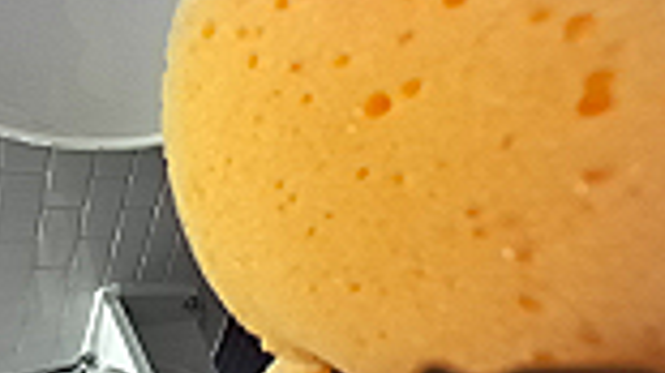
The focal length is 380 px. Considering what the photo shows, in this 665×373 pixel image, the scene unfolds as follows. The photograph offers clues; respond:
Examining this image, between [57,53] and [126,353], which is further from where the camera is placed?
[126,353]

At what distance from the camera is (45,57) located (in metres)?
0.501

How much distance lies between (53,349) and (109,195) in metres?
0.445

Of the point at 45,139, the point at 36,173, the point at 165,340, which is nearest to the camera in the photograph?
the point at 45,139

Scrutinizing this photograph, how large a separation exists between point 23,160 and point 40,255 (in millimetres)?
225

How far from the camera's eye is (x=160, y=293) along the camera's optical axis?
1.001 meters

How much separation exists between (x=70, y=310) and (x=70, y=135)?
62.8 centimetres

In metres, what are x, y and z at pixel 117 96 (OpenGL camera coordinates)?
(-0.336, 0.141, -0.573)

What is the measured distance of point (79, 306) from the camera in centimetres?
89.4

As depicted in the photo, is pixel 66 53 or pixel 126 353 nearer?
pixel 66 53

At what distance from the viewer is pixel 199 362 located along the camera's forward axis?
3.292 ft

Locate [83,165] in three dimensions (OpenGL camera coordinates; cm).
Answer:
(-51.8, 4.5, -75.5)

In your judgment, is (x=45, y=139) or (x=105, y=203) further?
(x=105, y=203)

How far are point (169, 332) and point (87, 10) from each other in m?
0.853

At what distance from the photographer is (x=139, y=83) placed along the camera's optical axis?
58.7 centimetres

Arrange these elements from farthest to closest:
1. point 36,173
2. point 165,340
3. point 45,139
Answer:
point 165,340
point 36,173
point 45,139

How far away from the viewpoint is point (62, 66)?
1.698 ft

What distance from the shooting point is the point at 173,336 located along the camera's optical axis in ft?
3.372

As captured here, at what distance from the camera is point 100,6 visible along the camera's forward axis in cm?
51.8

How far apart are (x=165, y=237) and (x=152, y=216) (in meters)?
0.081

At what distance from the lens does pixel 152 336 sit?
3.284 feet

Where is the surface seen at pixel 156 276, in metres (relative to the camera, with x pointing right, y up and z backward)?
(-0.483, -0.247, -1.001)

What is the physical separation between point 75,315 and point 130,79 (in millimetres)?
664
